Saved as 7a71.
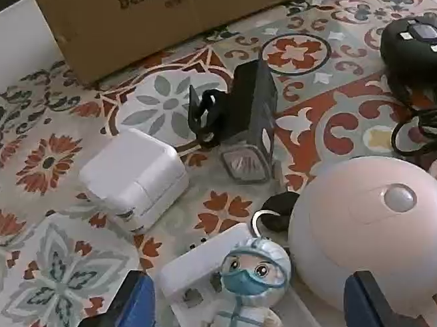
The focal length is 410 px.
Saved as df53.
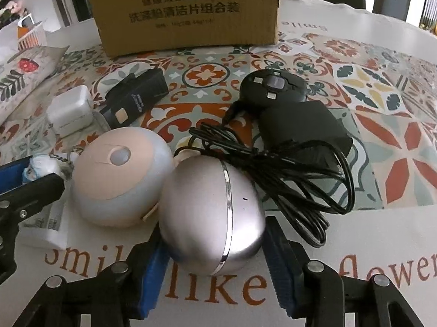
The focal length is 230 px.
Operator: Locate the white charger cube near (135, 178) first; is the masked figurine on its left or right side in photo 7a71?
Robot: right
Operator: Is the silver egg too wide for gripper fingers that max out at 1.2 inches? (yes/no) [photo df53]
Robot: yes
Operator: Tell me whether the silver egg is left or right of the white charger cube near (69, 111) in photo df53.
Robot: right
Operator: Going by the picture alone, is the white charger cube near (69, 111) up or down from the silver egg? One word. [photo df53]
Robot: up
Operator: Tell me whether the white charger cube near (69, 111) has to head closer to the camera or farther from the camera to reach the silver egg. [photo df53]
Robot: closer
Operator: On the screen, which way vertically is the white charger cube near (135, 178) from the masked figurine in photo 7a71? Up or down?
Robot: up
